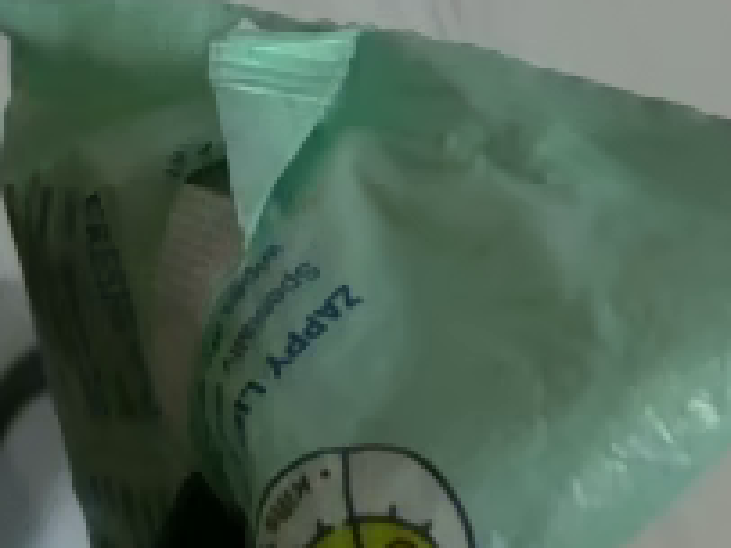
* **pixel (405, 373) camera range:** 7.6cm
* **pixel (567, 315) camera range:** 7.8cm
* **pixel (156, 174) camera range:** 9.2cm
* **pixel (171, 228) camera range:** 9.0cm
* **pixel (419, 196) camera range:** 8.3cm
* **pixel (192, 174) camera range:** 9.0cm
